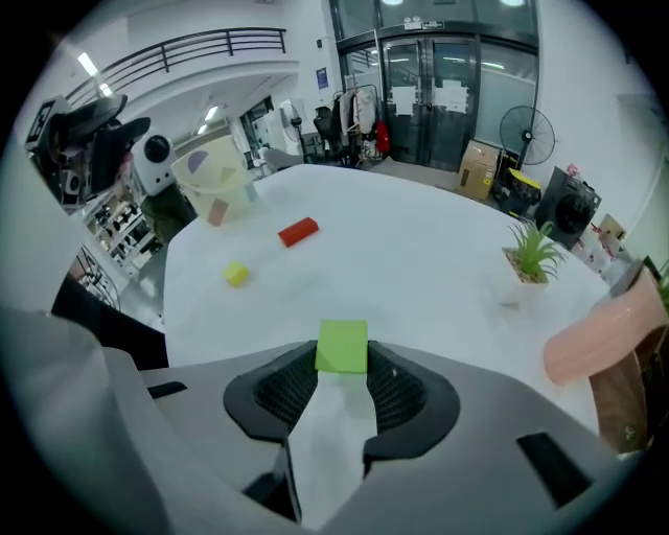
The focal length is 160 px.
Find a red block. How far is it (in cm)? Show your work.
Pixel: (305, 227)
Endpoints: (283, 240), (315, 221)
Apparent span = sqrt((315 - 283)^2 + (240 - 221)^2) = 37 px
Real span: about 6.0 cm
Depth = focal length * real span / apparent span = 160 * 6.0 / 37 = 25.9 cm
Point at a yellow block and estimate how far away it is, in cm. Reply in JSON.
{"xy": [235, 272], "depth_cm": 19.9}
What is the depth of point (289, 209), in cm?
32.7
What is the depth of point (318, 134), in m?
3.089
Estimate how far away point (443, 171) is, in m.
2.373
